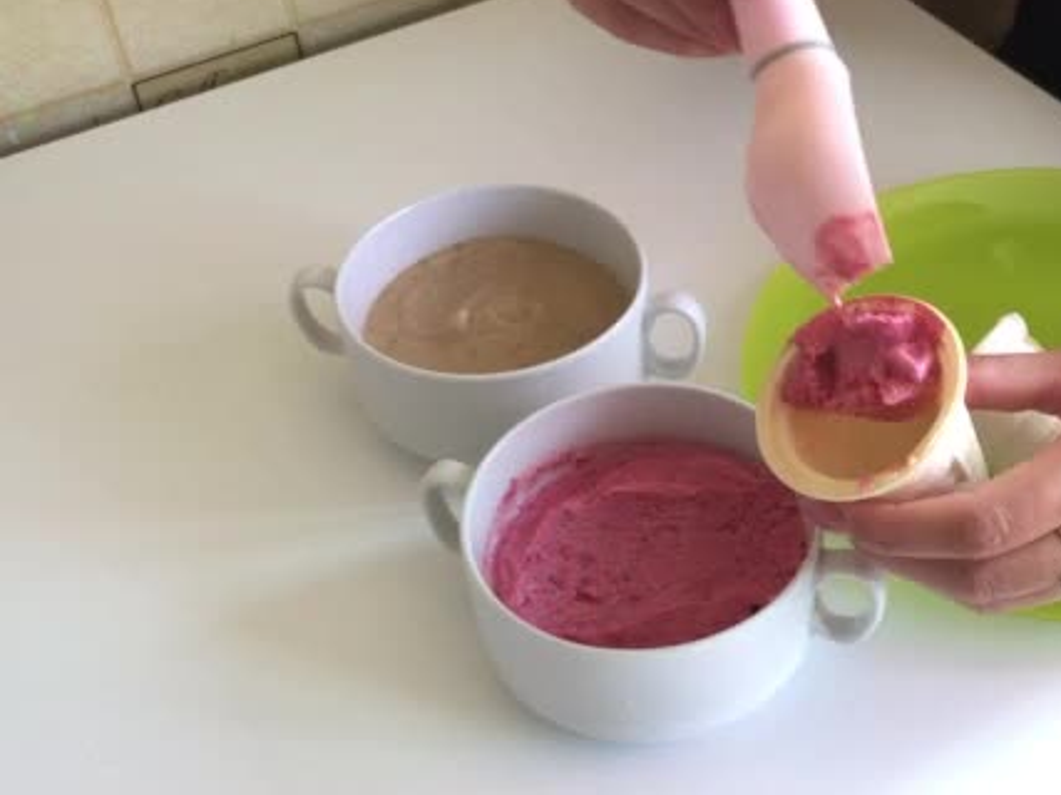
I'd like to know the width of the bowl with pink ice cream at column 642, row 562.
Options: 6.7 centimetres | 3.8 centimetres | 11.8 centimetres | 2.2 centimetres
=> 11.8 centimetres
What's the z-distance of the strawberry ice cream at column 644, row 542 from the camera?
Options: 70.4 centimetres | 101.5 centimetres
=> 70.4 centimetres
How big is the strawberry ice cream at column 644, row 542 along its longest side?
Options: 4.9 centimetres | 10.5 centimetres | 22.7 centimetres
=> 10.5 centimetres
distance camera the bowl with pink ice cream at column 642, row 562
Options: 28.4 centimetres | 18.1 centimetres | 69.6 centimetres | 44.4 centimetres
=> 69.6 centimetres
